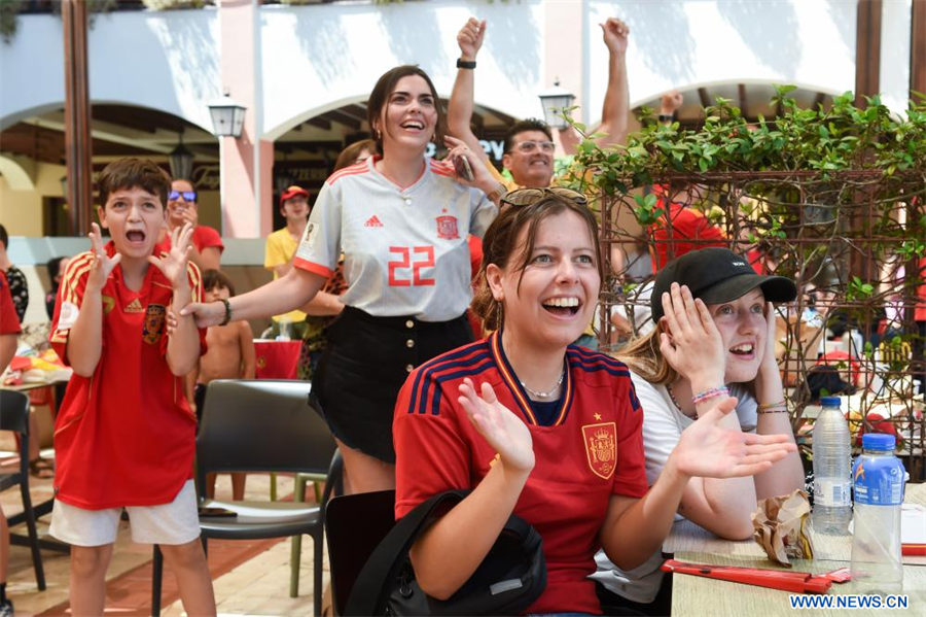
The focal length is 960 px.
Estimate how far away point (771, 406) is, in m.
2.135
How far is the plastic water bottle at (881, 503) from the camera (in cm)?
160.7
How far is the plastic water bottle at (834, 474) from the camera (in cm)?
197.5
